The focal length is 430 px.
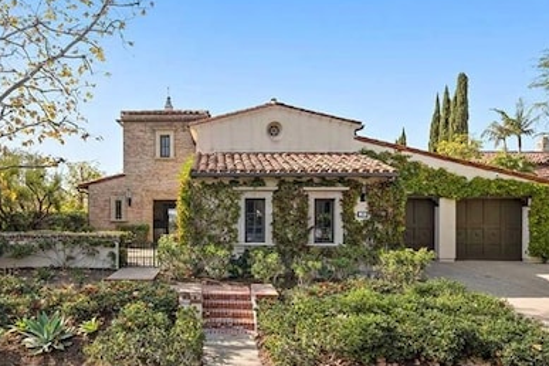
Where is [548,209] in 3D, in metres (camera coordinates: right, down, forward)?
(9.88, 1.03, 16.92)

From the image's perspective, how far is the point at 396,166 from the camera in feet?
52.1

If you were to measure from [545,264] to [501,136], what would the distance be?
24069mm

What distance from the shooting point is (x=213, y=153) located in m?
14.8

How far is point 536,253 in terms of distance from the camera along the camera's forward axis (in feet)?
55.9

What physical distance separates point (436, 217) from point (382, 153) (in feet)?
11.6

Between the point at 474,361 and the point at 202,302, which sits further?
the point at 202,302

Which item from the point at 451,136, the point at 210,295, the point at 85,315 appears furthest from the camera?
the point at 451,136

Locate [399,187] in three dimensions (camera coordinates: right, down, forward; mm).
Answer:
(3739, 194, 13676)

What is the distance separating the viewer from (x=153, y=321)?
6.76 meters

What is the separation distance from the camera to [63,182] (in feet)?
74.4

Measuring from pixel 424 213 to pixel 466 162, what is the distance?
233 cm

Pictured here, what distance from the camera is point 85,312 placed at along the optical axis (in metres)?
7.41

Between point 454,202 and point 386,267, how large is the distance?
6747 millimetres

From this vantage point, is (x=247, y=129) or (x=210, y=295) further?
(x=247, y=129)

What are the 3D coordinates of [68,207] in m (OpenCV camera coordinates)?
(-11.45, 1.37, 22.62)

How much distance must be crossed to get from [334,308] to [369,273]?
4.67m

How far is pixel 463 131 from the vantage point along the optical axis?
1494 inches

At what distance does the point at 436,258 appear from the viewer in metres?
16.9

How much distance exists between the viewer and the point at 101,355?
18.9 ft

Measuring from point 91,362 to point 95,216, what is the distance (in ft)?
53.9

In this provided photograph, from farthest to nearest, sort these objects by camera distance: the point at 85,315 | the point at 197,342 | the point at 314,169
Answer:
the point at 314,169 > the point at 85,315 > the point at 197,342

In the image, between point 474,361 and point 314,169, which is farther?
point 314,169
